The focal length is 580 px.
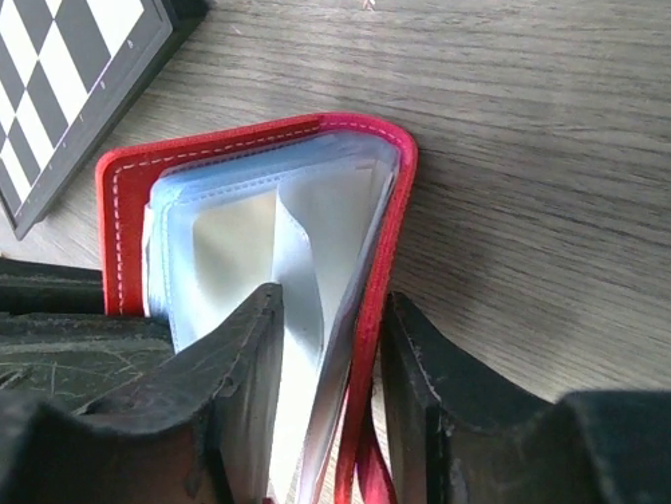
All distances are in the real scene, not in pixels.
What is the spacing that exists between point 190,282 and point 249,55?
91 mm

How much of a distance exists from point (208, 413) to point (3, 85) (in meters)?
0.329

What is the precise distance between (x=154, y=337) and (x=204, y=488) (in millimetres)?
81

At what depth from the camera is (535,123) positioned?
0.126 metres

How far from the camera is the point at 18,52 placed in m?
0.290

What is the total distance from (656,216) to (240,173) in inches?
3.51

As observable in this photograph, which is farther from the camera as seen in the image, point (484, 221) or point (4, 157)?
point (4, 157)

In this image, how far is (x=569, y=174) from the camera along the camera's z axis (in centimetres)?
12.5

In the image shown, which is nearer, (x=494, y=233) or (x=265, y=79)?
(x=494, y=233)

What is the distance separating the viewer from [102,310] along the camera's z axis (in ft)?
0.498

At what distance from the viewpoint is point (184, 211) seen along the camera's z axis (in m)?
0.129

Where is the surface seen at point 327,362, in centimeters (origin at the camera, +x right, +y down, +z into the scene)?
(-0.2, 2.5, 13.1)

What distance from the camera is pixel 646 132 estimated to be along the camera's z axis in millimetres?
111

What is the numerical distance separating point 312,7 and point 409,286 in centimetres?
8.5

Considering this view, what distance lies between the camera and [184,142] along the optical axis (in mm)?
130

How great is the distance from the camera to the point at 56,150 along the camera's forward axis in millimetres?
298

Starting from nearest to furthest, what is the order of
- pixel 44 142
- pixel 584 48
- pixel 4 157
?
pixel 584 48, pixel 44 142, pixel 4 157

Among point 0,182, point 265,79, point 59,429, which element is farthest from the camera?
point 0,182

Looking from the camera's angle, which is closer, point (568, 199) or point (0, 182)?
point (568, 199)

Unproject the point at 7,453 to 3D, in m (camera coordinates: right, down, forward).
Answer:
(-0.019, 0.011, 0.033)

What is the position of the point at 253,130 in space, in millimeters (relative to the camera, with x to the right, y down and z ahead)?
(-20, -29, 138)

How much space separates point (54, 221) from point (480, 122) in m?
0.366

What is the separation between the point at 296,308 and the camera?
0.142 meters
